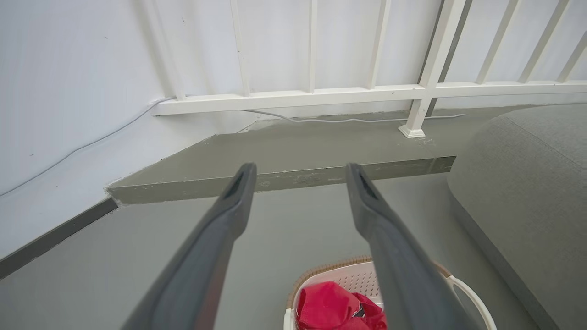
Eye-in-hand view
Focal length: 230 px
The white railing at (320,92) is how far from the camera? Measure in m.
0.682 metres.

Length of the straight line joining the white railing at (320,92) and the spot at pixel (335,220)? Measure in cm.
37.9 centimetres.

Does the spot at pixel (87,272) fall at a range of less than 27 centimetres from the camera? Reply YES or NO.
NO.

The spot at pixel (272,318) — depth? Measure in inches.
17.1 inches.

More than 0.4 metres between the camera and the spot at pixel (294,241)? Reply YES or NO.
YES.

